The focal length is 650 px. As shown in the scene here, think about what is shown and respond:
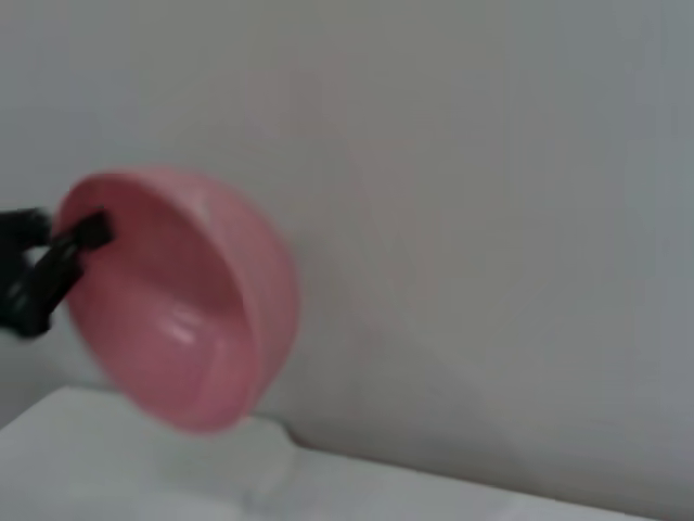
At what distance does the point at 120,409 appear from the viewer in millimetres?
735
